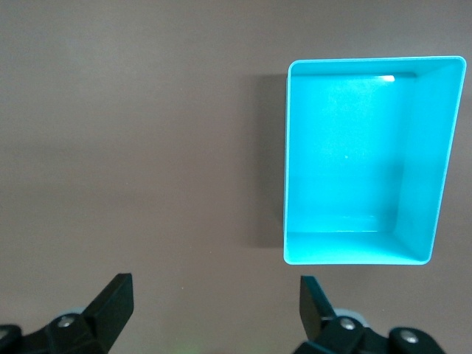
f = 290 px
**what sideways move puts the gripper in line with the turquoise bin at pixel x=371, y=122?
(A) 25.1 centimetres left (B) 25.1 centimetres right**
B

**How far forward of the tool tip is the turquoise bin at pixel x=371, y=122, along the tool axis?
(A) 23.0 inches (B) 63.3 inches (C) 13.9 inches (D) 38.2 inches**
C

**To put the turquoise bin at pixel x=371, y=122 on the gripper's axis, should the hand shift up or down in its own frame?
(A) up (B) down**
A

